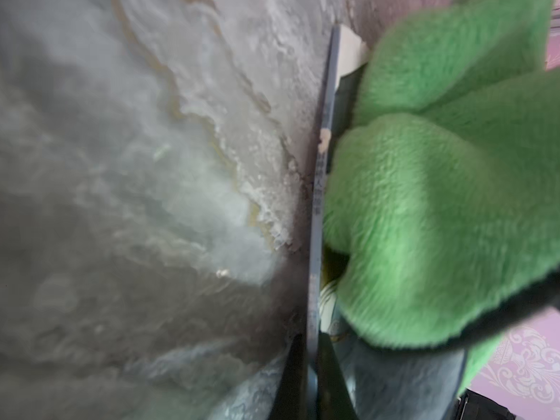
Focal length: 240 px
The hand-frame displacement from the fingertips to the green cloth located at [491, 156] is 5.1 cm to the right, 6.9 cm up and 0.6 cm forward.
